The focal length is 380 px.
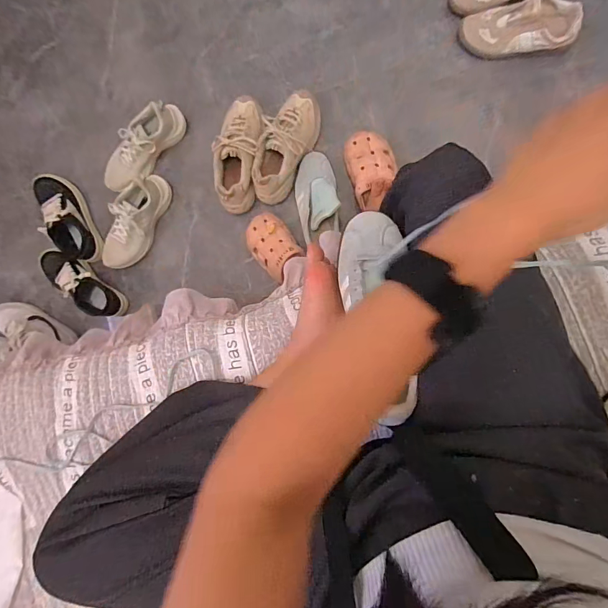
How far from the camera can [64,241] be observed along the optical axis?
961 mm

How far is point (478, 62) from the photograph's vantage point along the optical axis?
860mm

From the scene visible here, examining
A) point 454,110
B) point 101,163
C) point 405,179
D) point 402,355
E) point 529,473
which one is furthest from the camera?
point 101,163

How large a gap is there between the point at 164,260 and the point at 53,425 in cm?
54.4

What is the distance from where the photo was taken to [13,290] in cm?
104.8

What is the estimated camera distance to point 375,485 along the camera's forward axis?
389mm

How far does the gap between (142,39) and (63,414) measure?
92.1cm

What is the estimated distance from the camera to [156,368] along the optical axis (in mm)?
534

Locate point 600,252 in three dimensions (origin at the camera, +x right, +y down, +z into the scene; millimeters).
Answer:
(360, -62, 461)

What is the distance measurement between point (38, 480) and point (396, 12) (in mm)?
1166

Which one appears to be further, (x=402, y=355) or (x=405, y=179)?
(x=405, y=179)

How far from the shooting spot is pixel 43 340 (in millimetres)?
618

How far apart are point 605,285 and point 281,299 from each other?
408 mm

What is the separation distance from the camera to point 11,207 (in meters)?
1.05

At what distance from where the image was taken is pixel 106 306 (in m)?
0.96

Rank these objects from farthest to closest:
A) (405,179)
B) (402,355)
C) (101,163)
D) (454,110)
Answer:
(101,163), (454,110), (405,179), (402,355)

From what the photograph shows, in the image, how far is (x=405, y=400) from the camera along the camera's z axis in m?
0.42

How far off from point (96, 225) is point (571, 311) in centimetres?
104.0

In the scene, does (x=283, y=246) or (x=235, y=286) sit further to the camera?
(x=235, y=286)

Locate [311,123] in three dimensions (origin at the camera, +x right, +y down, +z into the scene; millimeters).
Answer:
(16, -421, 893)

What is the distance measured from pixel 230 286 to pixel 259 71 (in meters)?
0.53

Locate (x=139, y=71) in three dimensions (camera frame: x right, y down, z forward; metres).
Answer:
(-0.414, -0.581, 0.958)
